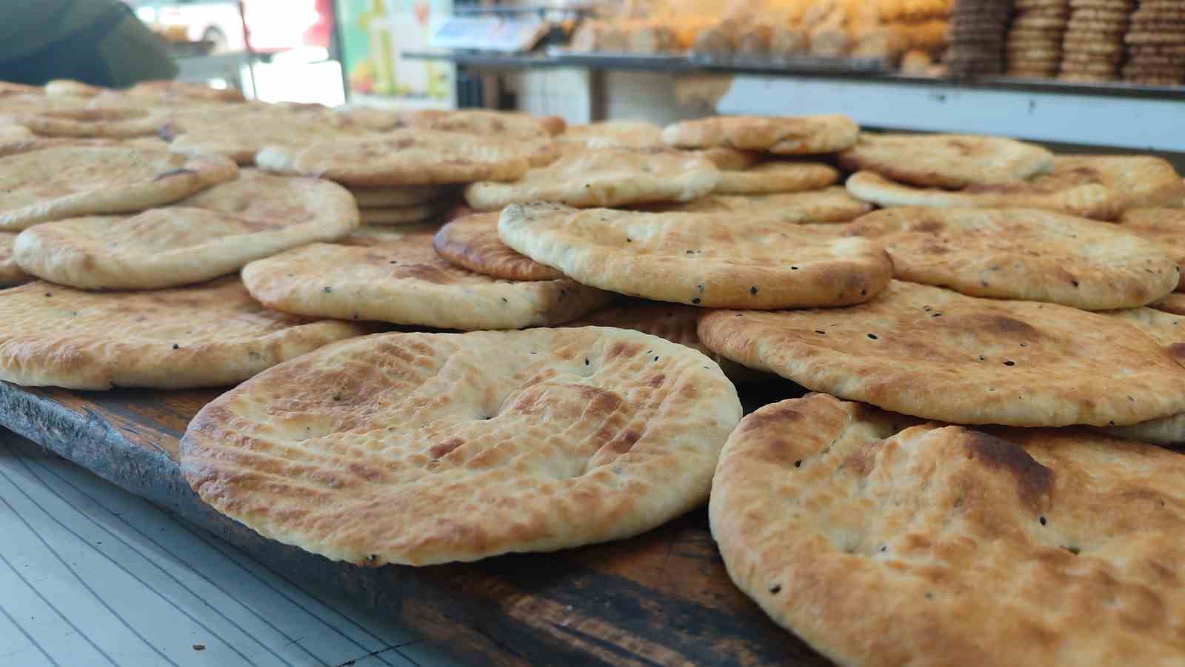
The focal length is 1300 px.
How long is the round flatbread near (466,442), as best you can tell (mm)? I'd say 220mm.
